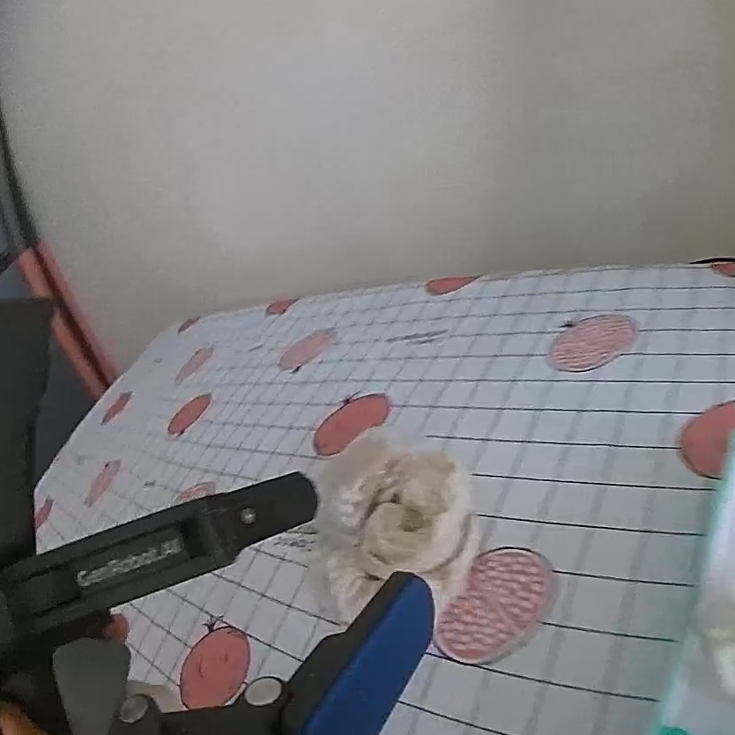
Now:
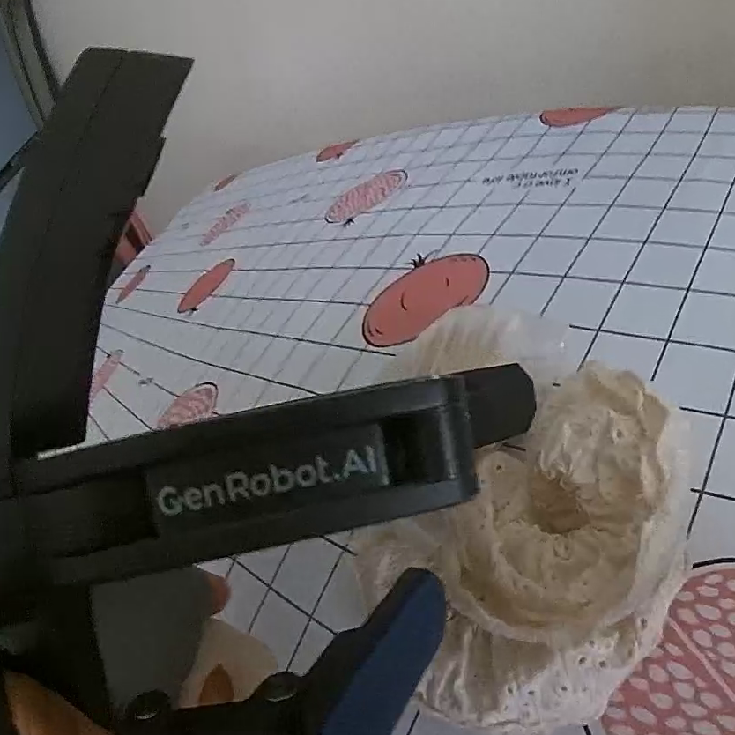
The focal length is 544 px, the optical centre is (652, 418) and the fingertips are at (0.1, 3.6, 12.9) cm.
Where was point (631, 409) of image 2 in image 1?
[440, 468]
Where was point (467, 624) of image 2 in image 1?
[371, 583]
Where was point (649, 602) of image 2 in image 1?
[449, 563]
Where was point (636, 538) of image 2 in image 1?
[434, 526]
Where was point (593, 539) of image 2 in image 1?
[424, 531]
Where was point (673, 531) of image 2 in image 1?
[455, 524]
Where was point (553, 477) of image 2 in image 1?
[409, 505]
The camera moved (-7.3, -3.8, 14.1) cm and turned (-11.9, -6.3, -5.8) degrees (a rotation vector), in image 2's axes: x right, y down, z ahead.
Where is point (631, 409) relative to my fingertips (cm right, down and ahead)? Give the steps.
In image 1: (440, 468)
Lens distortion: too large to triangulate
Depth by eye ≈ 13.2 cm
Right of the camera = (x - centre x) * depth / focal length = (631 - 652) * 13.2 / 544 = -0.5 cm
Down from the camera = (y - centre y) * depth / focal length = (409 - 418) * 13.2 / 544 = -0.2 cm
Offset = (right, down, depth) - fingertips = (-0.5, -0.2, 13.2) - (0.1, 3.6, 12.9) = (-0.6, -3.8, 0.3) cm
Between the fingers? no
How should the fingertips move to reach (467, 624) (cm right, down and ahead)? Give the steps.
In image 1: (371, 583)
Lens distortion: large, but it has little effect on this depth
Without the rotation = (371, 583) rotated by (11.9, 6.3, 5.8) degrees = (443, 437)
Shift in y = 437 - 624 = -187 px
Pixels from centre = 437 - 418 = 19 px
Depth = (focal length * move down - pixels from centre * move ahead) / shift = (544 * (-3.8) - 19 * 14.1) / (-187) = (-2067.2 - 267.9) / (-187) = -2335.1 / (-187) = 12.5 cm
Right of the camera ≈ -4.7 cm
Down from the camera ≈ 5.2 cm
Offset = (right, down, depth) - fingertips = (-4.7, 5.2, 12.5) - (0.1, 3.6, 12.9) = (-4.8, 1.6, -0.4) cm
Between the fingers? maybe
